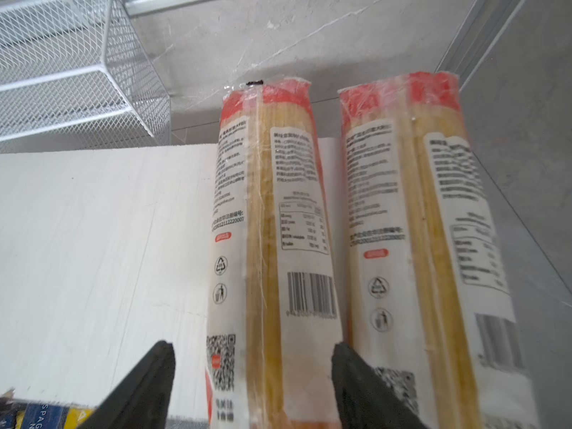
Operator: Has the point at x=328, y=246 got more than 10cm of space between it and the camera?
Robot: yes
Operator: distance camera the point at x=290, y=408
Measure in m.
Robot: approximately 0.108m
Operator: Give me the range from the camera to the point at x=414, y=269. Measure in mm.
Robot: approximately 137mm
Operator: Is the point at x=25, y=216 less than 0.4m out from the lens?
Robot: yes
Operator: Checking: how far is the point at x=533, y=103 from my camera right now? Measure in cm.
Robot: approximately 33.9cm
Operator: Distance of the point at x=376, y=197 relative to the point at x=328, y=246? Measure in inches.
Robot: approximately 1.6in
